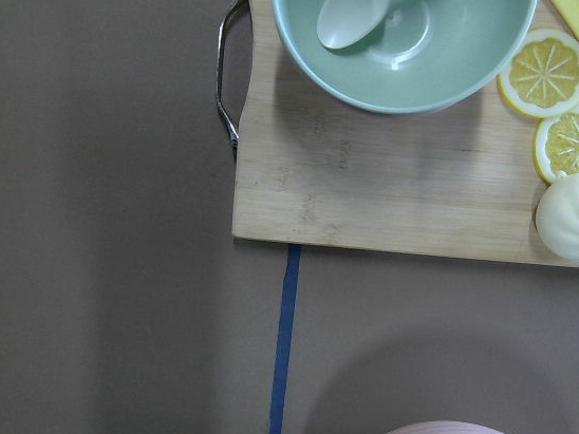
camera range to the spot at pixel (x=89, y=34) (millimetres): 337
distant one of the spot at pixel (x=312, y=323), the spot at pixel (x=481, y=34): spot at pixel (x=312, y=323)
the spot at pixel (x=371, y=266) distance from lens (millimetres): 339
